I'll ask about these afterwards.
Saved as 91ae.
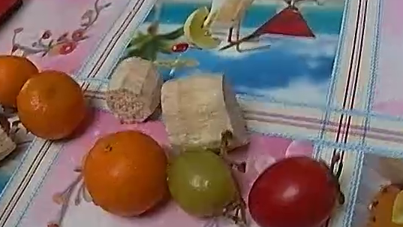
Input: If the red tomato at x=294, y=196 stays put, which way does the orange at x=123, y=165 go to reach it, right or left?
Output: right
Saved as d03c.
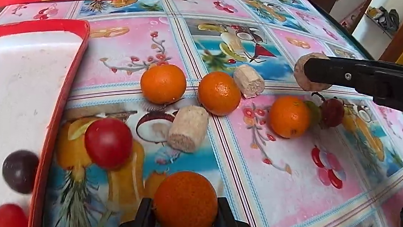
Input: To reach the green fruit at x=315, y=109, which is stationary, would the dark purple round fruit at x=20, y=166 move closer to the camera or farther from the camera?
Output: farther
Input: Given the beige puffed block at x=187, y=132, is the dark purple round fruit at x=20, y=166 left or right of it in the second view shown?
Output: left
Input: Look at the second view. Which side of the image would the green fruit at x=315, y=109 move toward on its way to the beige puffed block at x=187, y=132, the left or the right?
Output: left
